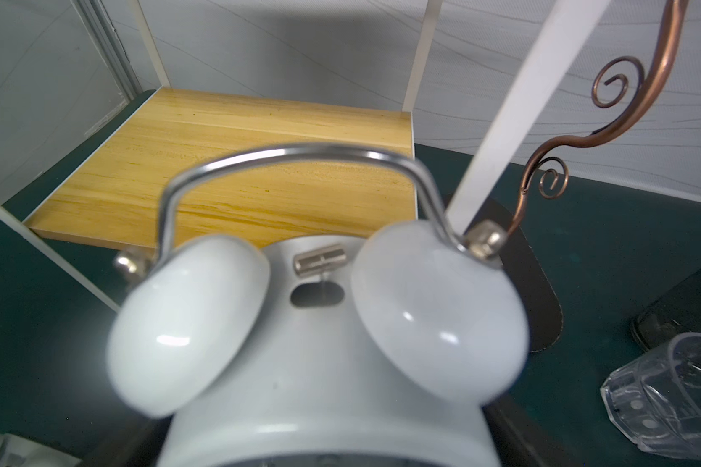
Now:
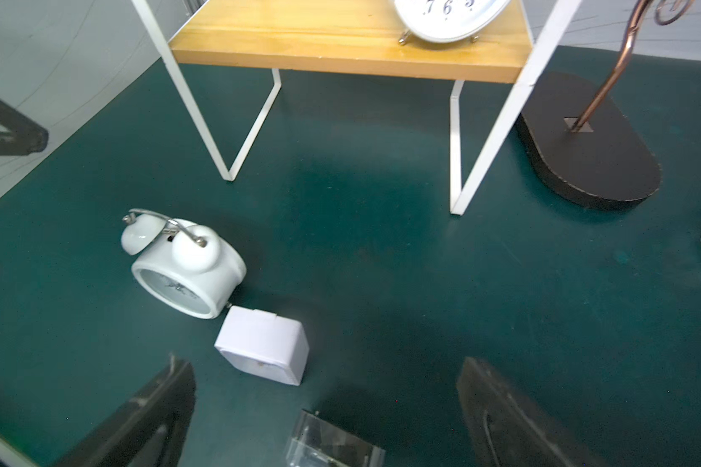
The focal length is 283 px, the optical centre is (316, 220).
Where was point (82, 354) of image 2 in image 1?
out of view
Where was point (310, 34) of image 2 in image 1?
[198, 215]
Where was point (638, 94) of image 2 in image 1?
[542, 216]
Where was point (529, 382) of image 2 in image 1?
out of view
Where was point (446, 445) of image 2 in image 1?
out of view
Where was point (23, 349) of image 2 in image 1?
out of view
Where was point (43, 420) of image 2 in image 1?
out of view
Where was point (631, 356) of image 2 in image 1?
out of view
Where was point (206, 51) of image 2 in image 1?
[72, 235]
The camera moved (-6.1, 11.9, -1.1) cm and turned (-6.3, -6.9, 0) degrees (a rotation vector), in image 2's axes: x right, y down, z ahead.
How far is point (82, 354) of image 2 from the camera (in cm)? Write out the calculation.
Same point in image 1: out of view, so can't triangulate
Depth ≈ 27.8 cm
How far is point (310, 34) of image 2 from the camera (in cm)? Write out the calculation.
Same point in image 1: (198, 215)
Lens distortion: small, but non-square pixels can throw off triangulation
Depth ≈ 24.1 cm
